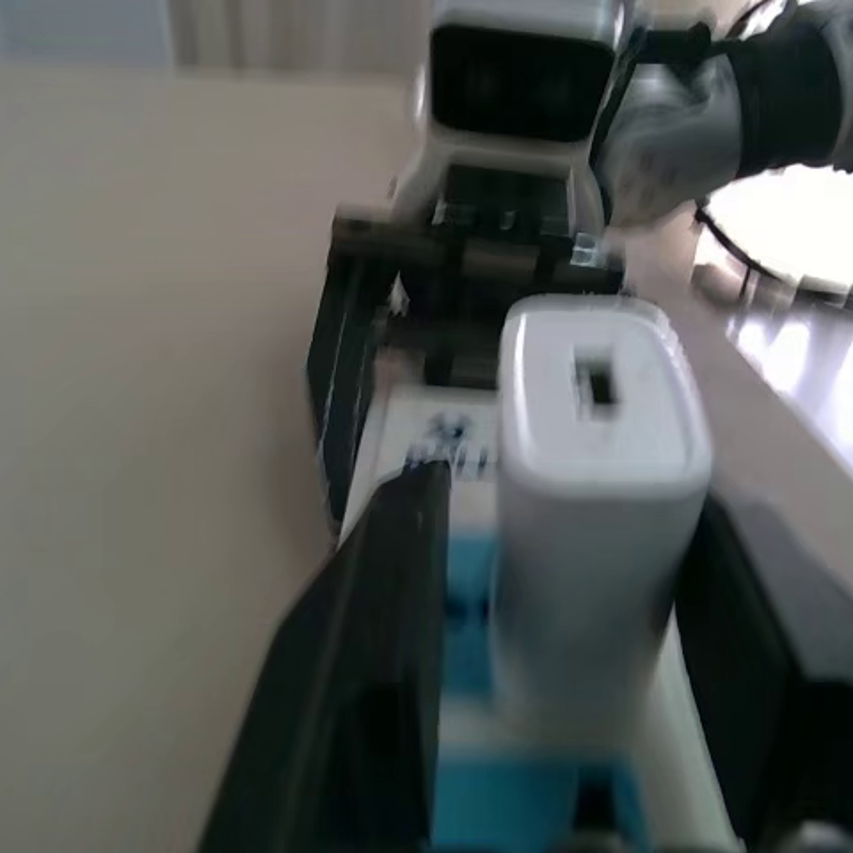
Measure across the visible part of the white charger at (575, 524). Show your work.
Actual span: about 2.3 cm
Endpoints: (498, 521), (695, 529)
Span in pixels = sqrt((695 - 498)^2 + (529 - 521)^2) = 197 px
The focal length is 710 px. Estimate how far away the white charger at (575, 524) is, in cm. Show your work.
Depth = focal length * actual span / span in pixels = 710 * 2.3 / 197 = 8.3 cm
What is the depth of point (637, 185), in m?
0.269
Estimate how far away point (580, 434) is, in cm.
8.3
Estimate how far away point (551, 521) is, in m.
0.080
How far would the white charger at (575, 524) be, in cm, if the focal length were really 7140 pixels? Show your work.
Depth = focal length * actual span / span in pixels = 7140 * 2.3 / 197 = 83.4 cm
